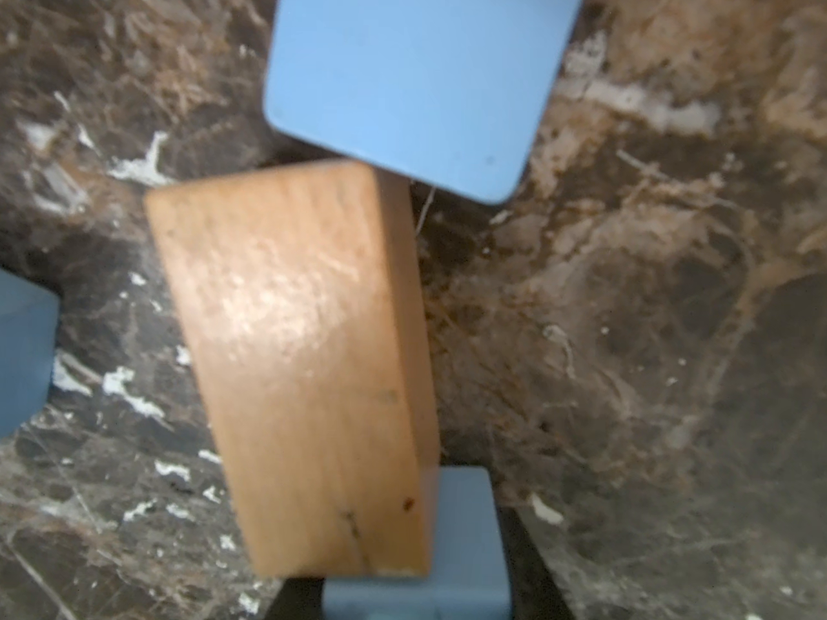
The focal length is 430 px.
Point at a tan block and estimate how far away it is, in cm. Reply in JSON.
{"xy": [288, 246], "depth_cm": 5.4}
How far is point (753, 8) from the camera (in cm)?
6.7
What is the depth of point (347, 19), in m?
0.045
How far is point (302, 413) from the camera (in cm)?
6.1
